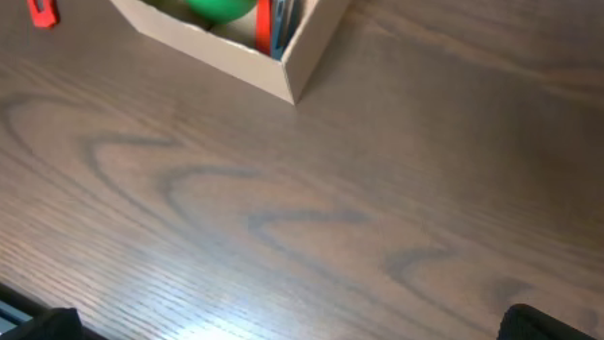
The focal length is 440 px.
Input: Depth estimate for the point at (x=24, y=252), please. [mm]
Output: 429 mm
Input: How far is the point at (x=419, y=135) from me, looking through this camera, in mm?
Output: 423 mm
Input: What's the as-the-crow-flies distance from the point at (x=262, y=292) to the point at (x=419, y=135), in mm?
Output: 210 mm
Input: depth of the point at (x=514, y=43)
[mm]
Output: 434 mm
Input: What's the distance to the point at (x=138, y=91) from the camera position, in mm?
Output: 453 mm
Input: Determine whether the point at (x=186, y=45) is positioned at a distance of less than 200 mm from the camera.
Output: no
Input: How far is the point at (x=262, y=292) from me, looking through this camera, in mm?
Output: 405 mm
